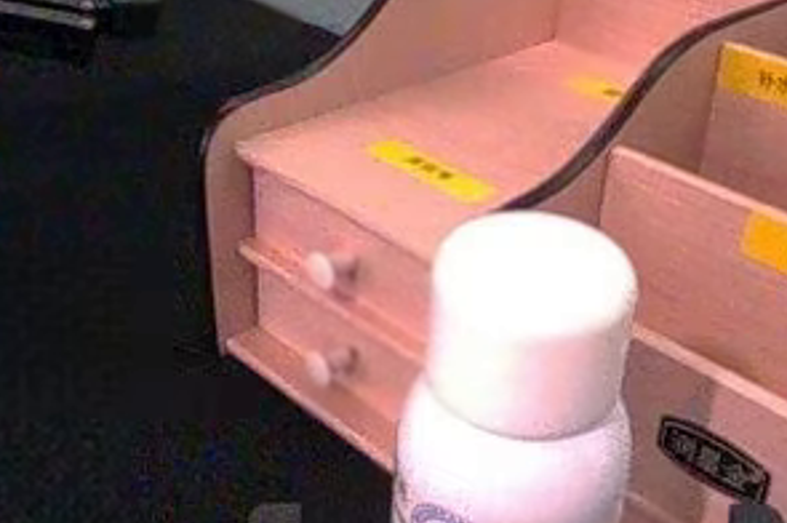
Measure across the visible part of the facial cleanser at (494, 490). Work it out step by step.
Physical size ≈ 4.1 cm
Edge pixels: (396, 483), (622, 501)
Apparent size = √((622 - 396)² + (501 - 483)²) = 227 px
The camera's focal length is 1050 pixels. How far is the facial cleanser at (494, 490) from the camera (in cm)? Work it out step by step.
Distance from the camera = focal length · physical size / apparent size = 1050 · 4.1 / 227 = 19.0 cm
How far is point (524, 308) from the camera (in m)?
0.170
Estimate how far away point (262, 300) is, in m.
0.383
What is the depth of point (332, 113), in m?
0.378
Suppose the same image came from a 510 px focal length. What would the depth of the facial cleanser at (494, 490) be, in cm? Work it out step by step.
Distance from the camera = focal length · physical size / apparent size = 510 · 4.1 / 227 = 9.2 cm
